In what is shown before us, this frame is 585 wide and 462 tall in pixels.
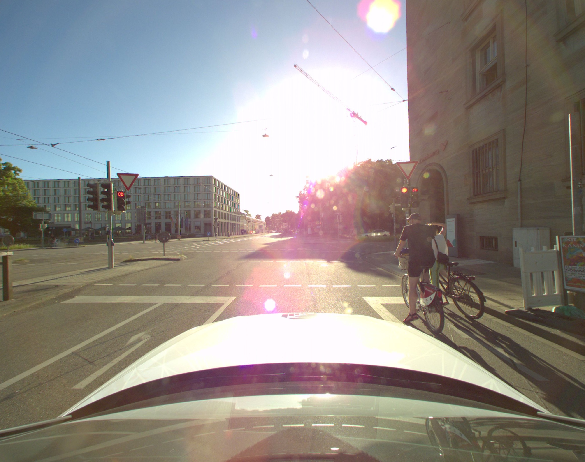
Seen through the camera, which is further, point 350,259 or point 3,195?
point 3,195

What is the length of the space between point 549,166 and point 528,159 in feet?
2.36

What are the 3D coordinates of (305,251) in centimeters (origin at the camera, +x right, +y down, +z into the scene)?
(63, 163, 1634)

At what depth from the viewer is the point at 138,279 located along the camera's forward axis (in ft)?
23.3

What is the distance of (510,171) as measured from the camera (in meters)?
7.67

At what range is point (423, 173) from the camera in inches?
510

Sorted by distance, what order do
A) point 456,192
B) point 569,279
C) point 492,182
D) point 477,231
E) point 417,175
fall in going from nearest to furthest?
point 569,279, point 492,182, point 477,231, point 456,192, point 417,175

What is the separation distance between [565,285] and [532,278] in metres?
0.50

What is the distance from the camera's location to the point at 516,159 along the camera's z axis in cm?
744

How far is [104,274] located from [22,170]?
5896 centimetres

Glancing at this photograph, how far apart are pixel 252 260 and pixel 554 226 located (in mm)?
11225

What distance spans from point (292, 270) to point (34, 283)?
8.12 m

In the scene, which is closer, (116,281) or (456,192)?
(116,281)

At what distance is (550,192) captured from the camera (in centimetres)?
648

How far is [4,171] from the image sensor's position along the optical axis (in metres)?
41.2

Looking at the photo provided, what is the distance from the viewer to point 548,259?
3713 mm

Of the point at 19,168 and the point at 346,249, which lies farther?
the point at 19,168

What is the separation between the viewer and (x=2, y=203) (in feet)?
115

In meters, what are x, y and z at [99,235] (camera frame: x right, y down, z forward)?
(-69.53, 2.15, 77.30)

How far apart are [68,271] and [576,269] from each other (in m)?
15.1

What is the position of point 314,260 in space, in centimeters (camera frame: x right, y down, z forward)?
(96, 160, 1152)

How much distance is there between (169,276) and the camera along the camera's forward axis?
7.60 meters

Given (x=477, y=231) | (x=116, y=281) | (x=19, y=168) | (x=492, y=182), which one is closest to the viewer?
(x=116, y=281)
